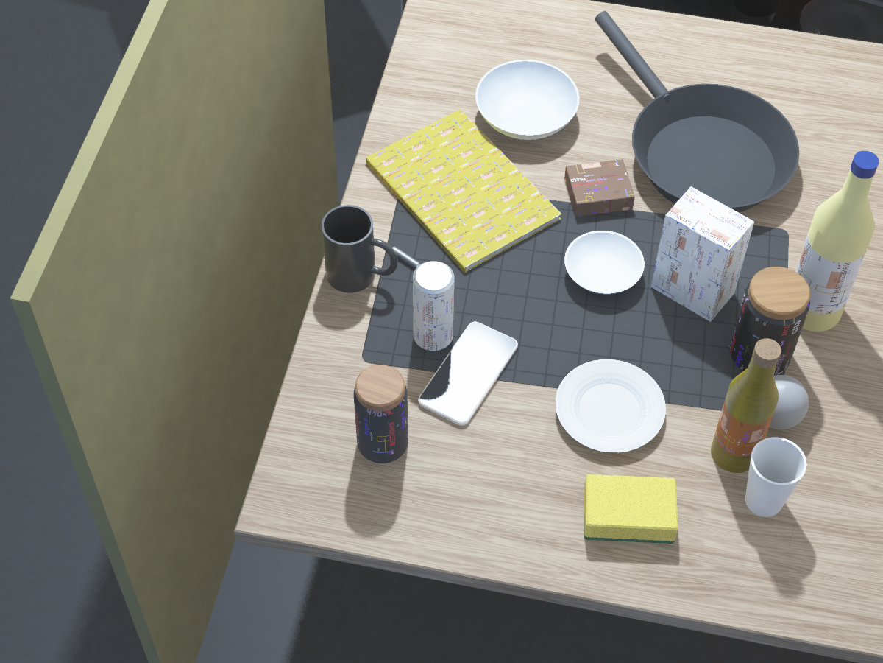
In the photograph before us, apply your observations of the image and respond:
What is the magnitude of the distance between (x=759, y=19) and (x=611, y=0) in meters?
0.32

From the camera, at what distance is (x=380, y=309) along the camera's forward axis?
6.667 ft

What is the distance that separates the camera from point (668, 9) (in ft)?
9.82

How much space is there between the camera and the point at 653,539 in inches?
71.81

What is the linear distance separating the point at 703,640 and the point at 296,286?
94.1cm

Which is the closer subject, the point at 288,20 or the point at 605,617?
the point at 288,20

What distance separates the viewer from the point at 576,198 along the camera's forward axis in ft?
6.92

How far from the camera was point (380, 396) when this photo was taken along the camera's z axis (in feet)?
5.87

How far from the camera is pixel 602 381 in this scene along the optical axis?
196.0cm

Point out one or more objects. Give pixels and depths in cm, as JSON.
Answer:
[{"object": "jar", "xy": [381, 414], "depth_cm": 179.6}, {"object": "phone", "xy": [468, 373], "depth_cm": 196.2}]

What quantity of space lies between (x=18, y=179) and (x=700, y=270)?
1628 mm

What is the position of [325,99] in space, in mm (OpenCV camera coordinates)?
(-207, -414, 2672)

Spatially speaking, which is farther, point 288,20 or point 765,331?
point 288,20

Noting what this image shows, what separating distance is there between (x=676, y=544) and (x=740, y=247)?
39.7 cm

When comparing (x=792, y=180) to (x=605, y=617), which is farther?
(x=605, y=617)

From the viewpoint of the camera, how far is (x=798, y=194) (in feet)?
7.08

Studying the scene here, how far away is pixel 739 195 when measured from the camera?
2.15 metres

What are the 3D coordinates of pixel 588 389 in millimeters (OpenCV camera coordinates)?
(191, 75, 1954)
